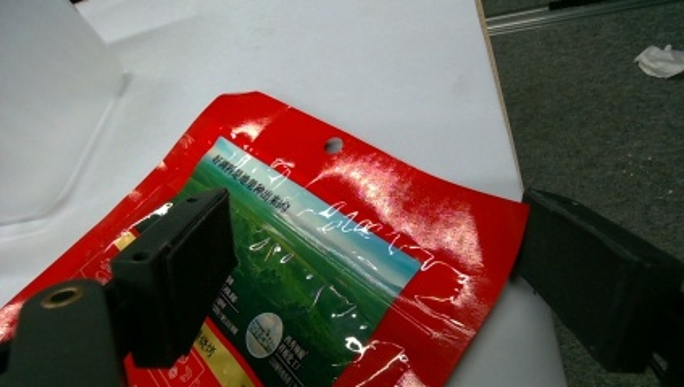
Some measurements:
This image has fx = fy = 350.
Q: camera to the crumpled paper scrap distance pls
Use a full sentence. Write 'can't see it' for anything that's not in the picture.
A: In this image, the depth of the crumpled paper scrap is roughly 31.8 inches.
